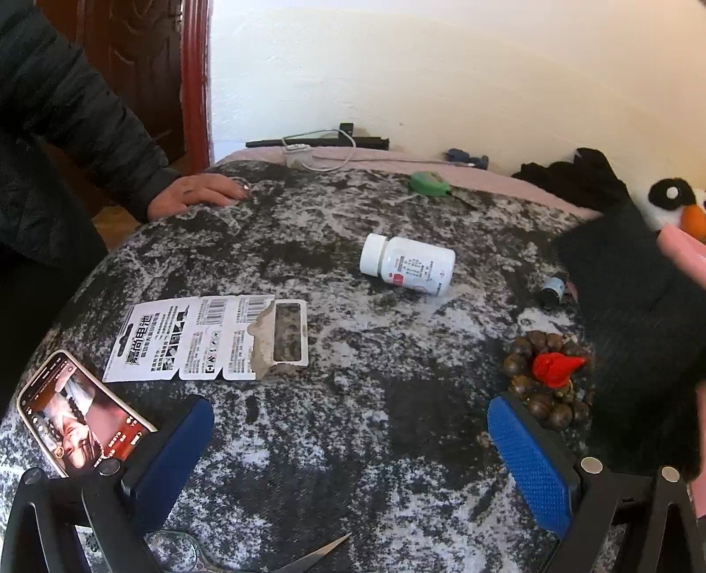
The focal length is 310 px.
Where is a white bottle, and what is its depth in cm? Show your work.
Location: (422, 267)
Edge pixels: (361, 252), (452, 274)
Apparent span = sqrt((452 - 361)^2 + (274 - 252)^2) = 94 px
True span: about 8.0 cm
Distance from the camera = focal length * true span / apparent span = 310 * 8.0 / 94 = 26.4 cm
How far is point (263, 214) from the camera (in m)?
0.361
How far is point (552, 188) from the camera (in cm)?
55.8
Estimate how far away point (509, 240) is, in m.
0.377
